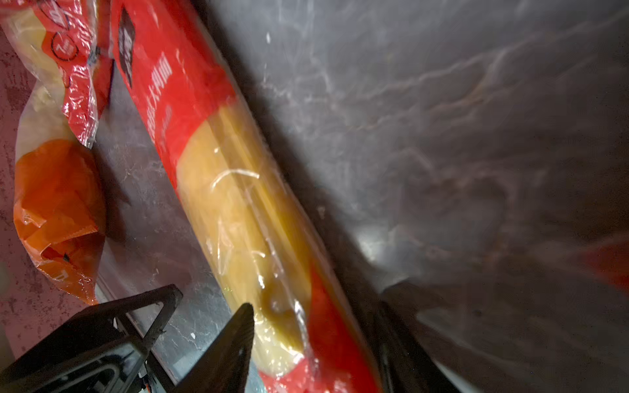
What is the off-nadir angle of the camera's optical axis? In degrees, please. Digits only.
36
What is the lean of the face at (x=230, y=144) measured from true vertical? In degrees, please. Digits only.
55
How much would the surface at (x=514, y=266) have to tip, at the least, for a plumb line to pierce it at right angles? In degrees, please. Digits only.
0
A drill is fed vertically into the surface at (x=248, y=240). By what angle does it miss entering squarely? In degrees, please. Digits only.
8
